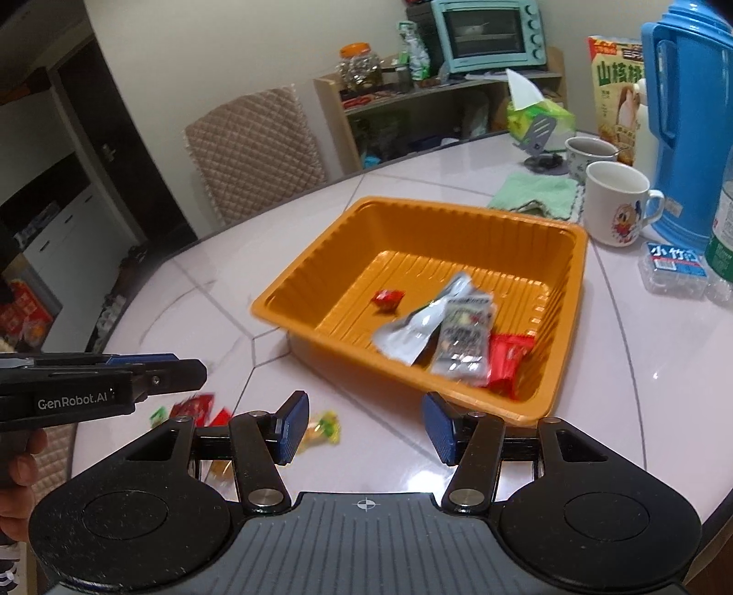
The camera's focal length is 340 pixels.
The orange tray near (320, 257) and the silver packet near (422, 327) sit about 139 mm from each other.
Seen from the camera, the yellow-wrapped candy near (322, 427) lies at a depth of 277 mm.
The distance of the yellow-wrapped candy near (322, 427) from the red packet near (506, 361) is about 160 mm.
The vector from the dark-printed packet near (462, 347) to the small red candy near (386, 299) has a length of 114 mm.
The z-distance from the camera to the silver packet near (422, 327) is 306 mm.
